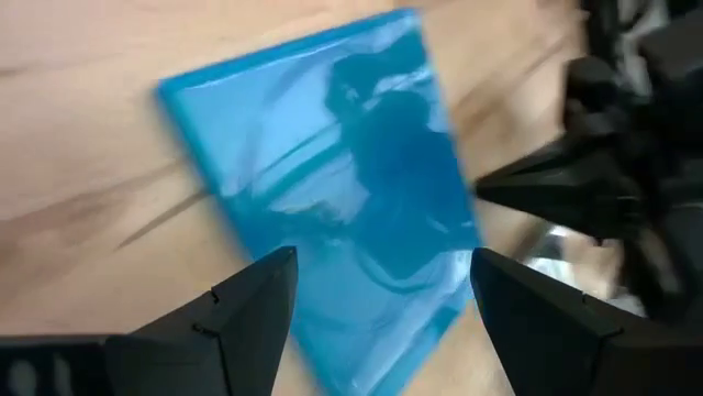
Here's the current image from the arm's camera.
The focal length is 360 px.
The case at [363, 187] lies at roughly 17.6 centimeters from the camera.
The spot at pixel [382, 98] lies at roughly 18.4 centimeters from the camera.
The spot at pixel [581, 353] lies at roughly 6.3 centimeters from the camera.
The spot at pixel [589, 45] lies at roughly 37.4 centimeters from the camera.
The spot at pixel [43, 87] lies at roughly 10.0 centimeters from the camera.
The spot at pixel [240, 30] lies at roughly 13.6 centimeters from the camera.
